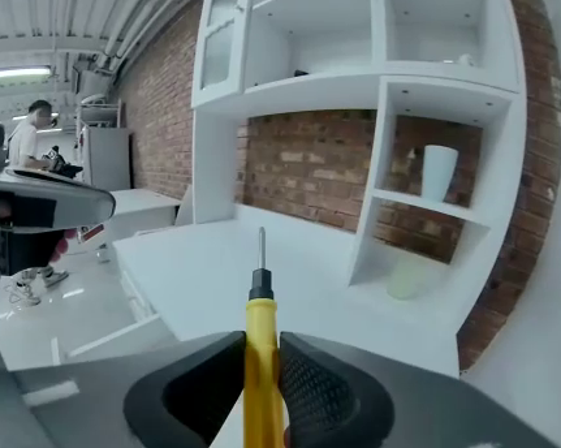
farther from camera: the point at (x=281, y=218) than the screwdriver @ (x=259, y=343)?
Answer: Yes
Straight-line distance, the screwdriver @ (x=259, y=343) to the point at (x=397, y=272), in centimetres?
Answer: 46.8 centimetres
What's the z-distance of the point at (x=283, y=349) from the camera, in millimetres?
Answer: 97 millimetres
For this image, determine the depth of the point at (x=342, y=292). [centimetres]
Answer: 46.5 centimetres
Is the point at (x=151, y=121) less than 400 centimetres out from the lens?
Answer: Yes
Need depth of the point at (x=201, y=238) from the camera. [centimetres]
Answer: 71.6 centimetres
